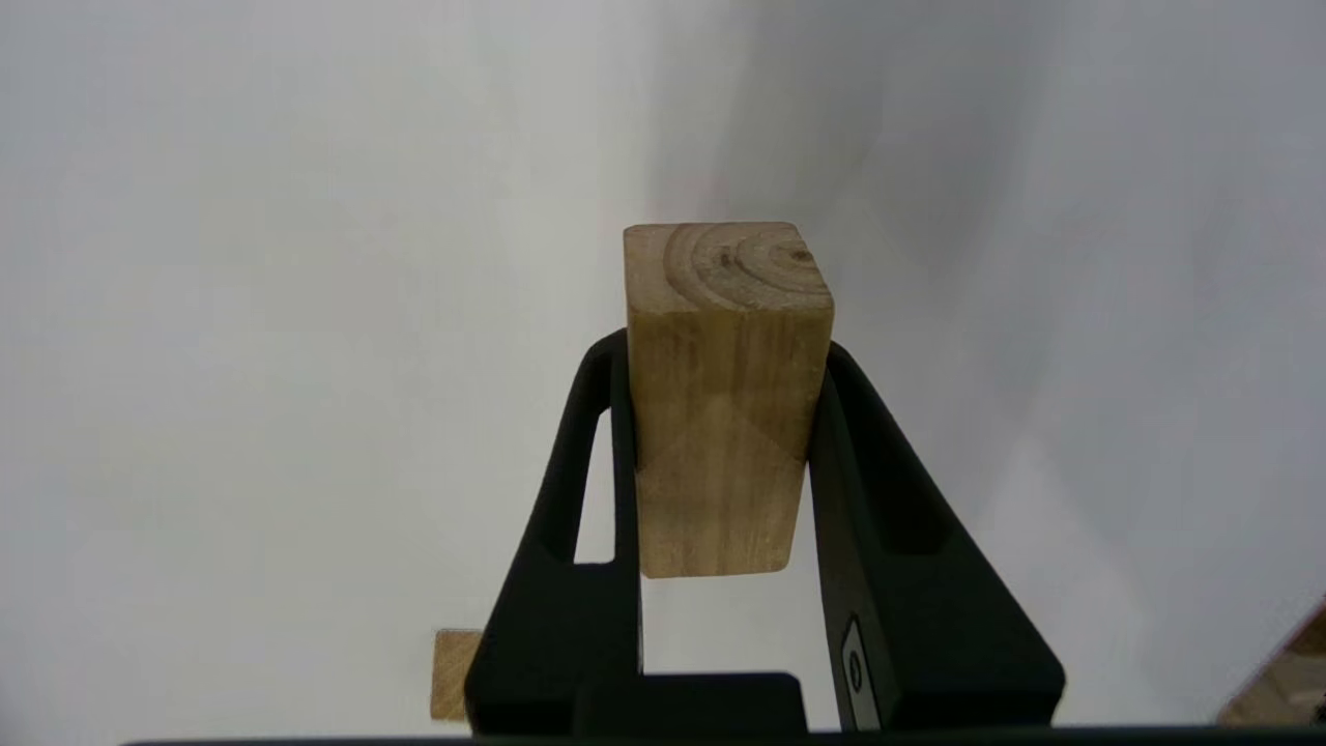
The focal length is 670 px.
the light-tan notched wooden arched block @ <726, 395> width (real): 2.9 centimetres
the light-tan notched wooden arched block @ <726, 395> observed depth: 10.3 centimetres
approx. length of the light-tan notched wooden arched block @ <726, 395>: 6.5 centimetres
